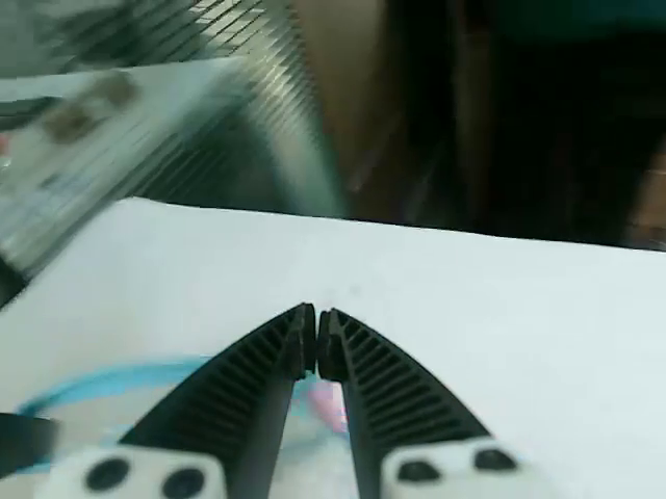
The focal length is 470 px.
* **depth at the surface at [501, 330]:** 0.40 metres.
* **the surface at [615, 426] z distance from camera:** 0.33 metres.
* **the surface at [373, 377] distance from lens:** 0.10 metres.
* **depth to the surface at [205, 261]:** 0.55 metres.
